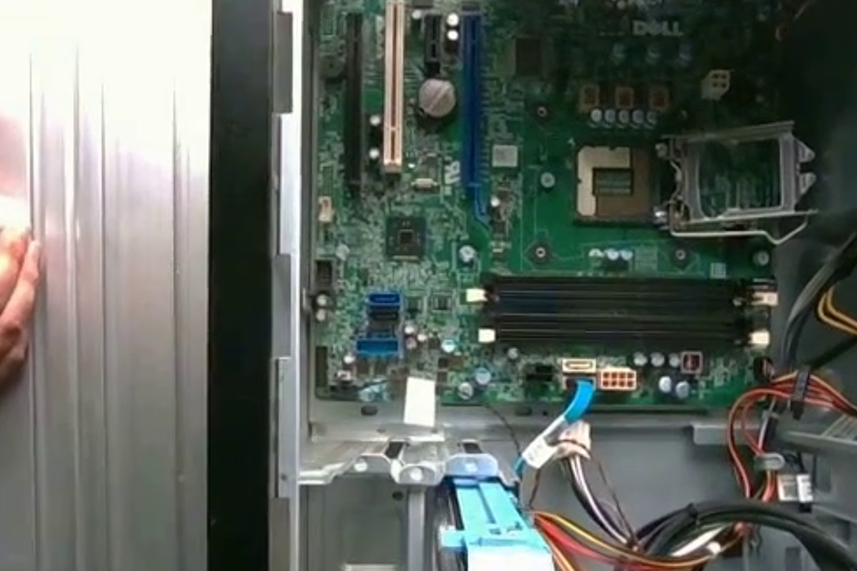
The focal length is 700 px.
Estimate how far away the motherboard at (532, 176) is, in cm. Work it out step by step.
Physical size ≈ 24.6 cm
Edge pixels: (315, 171), (795, 184)
Size in the image = sqrt((795 - 315)^2 + (184 - 171)^2) = 480 px
Distance = focal length * physical size / size in the image = 700 * 24.6 / 480 = 35.9 cm
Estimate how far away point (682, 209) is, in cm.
36.4
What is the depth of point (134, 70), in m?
0.382
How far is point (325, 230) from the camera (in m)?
0.366
